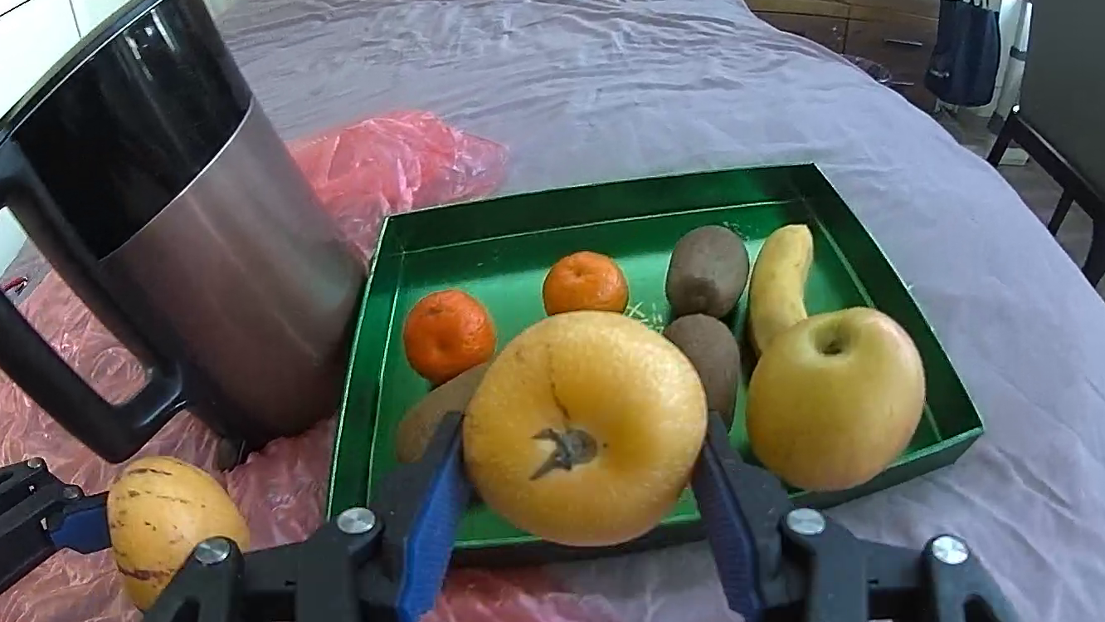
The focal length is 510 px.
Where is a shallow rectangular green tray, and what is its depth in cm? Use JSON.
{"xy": [495, 251], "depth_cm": 33.0}
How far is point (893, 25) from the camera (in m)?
1.27
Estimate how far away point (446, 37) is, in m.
0.73
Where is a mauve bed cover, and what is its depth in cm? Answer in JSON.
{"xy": [587, 44], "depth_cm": 62.3}
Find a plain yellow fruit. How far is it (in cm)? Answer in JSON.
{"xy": [583, 430], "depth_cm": 9.4}
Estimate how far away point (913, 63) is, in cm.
134.7
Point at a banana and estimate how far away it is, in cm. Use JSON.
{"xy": [776, 306], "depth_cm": 24.1}
